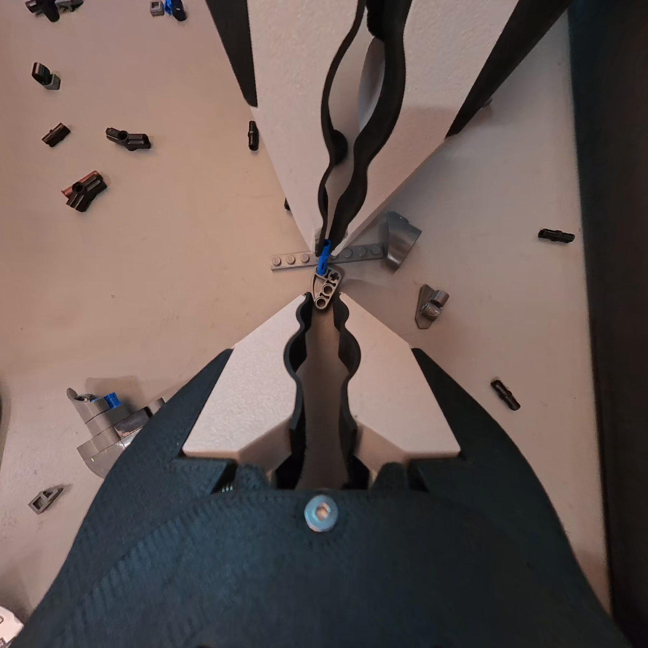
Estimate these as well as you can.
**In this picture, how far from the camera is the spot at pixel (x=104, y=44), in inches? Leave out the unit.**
7.1

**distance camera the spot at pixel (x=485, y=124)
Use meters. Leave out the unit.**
0.164

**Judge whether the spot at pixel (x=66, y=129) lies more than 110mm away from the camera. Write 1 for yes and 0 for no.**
1

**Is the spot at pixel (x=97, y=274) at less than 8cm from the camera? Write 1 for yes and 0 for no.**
0

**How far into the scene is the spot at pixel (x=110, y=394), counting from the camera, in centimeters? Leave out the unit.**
14.2

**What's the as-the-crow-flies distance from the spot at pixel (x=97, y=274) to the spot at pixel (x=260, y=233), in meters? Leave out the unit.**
0.100

